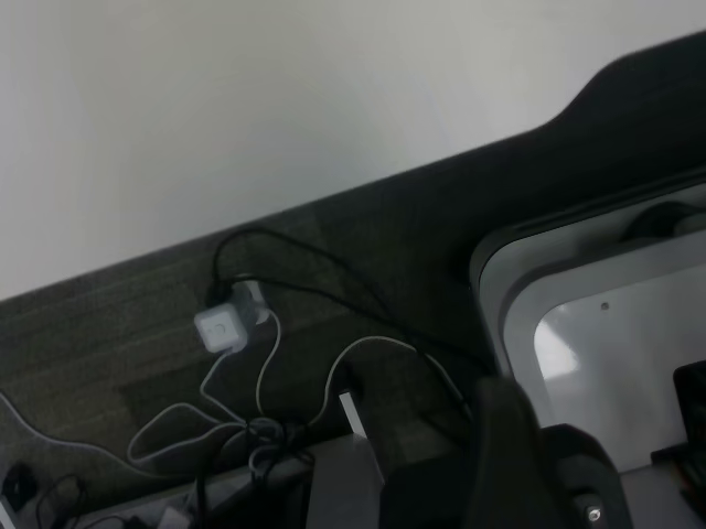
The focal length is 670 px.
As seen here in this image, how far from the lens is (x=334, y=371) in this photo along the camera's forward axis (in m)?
1.72

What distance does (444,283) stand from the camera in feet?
5.34

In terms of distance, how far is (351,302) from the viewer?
64.89 inches

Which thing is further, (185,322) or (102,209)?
(185,322)

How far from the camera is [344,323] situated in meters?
1.69

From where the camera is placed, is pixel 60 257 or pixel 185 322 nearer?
pixel 60 257

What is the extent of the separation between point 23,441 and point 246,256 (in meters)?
0.81

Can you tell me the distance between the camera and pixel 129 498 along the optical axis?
72.29 inches

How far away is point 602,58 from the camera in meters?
0.41

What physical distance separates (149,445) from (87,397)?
20.4 centimetres

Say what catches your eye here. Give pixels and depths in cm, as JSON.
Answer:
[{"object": "white plug block", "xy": [224, 325], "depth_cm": 141.3}]

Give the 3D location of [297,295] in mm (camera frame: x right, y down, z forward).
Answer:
(-157, 58, 1671)

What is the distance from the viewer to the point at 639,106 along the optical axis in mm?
1490

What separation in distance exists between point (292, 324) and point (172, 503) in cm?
57.1

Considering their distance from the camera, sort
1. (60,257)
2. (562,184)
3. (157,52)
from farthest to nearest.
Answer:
(562,184) > (60,257) > (157,52)

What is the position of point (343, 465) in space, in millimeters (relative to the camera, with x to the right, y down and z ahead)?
(-40, 452, 1582)

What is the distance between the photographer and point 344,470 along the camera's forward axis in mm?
1559

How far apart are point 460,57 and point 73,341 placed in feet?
5.08
